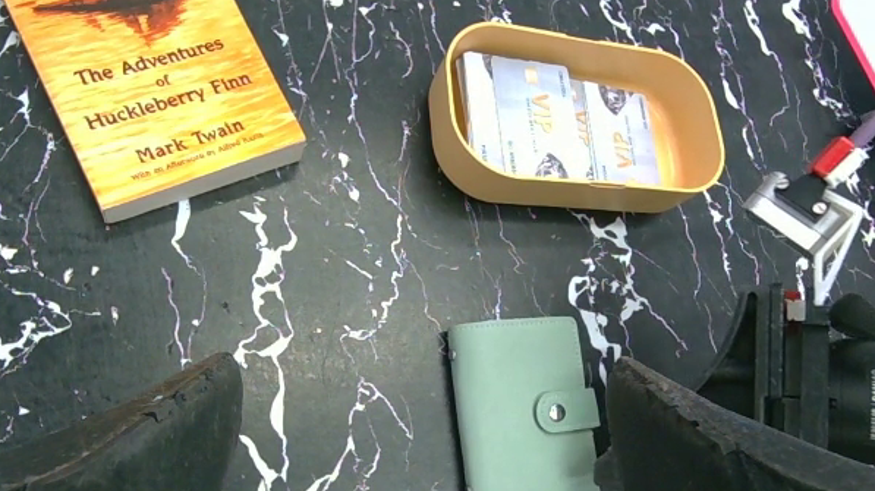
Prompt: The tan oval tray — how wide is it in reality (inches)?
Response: about 4.3in

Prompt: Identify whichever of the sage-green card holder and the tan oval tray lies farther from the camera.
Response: the tan oval tray

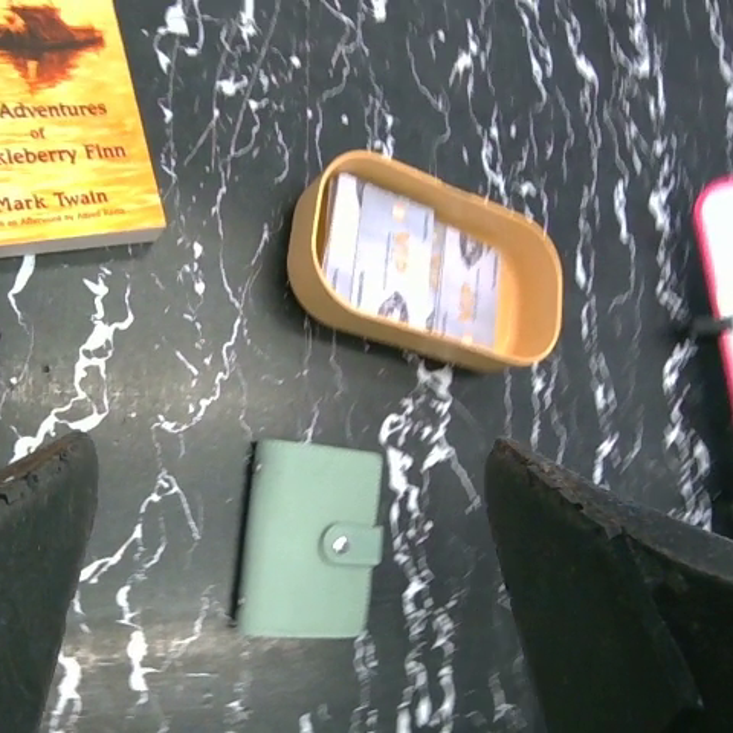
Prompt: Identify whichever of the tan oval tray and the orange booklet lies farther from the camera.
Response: the tan oval tray

